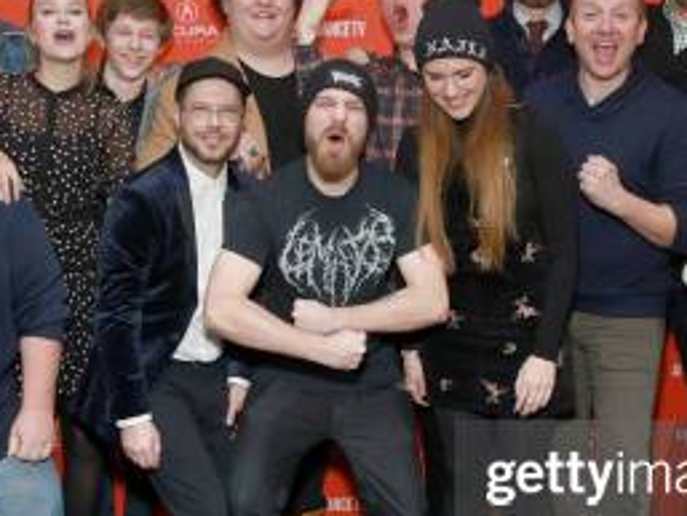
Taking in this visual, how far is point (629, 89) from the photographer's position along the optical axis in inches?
120

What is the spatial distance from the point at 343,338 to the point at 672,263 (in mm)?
1018

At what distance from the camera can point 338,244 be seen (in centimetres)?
290

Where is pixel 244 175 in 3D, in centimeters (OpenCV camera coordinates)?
(-26, -22, 312)

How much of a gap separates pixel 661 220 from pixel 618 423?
55cm

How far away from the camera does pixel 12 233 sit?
116 inches

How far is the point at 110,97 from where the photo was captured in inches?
128

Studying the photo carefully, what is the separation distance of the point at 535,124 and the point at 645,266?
1.63ft

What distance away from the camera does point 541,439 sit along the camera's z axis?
10.2 ft

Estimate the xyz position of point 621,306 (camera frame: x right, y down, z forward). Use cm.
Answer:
(74, 13, 312)

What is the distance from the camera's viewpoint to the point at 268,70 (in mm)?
3339

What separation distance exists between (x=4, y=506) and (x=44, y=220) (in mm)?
774

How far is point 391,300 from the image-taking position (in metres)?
2.88

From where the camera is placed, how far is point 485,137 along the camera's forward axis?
2.91 metres

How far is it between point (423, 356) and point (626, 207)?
650mm

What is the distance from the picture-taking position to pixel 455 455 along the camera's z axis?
10.3 feet

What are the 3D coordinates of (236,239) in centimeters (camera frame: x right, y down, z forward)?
(-26, -4, 286)

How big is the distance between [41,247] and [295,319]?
688mm
